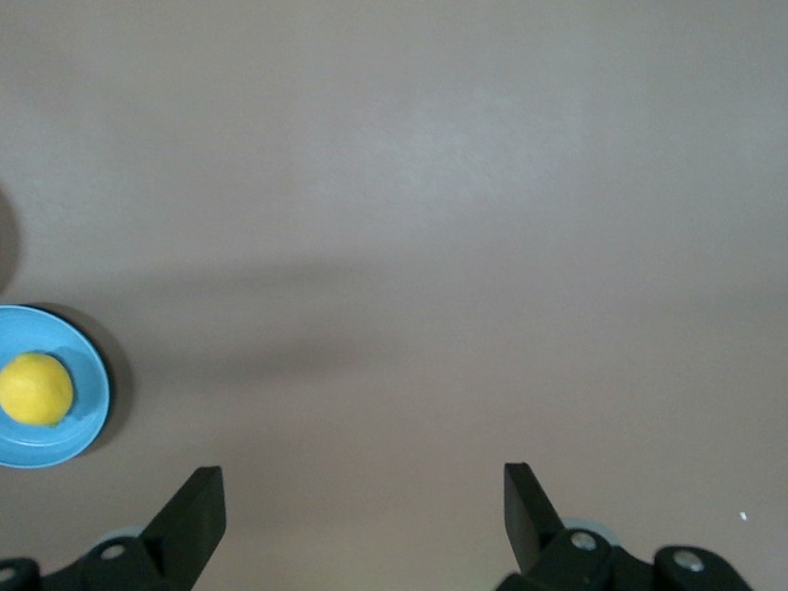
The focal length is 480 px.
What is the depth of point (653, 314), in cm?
58.9
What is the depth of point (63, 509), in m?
0.60
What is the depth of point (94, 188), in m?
0.53
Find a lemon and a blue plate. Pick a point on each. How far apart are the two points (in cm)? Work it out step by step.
Lemon: pixel (37, 388), depth: about 50.9 cm
Blue plate: pixel (28, 329), depth: about 54.5 cm
Gap across the image: about 7.2 cm
Depth gap = 54.5 - 50.9 = 3.6 cm
Straight-line distance = sqrt(gap across the image^2 + depth gap^2) = sqrt(7.2^2 + 3.6^2) = 8.0 cm
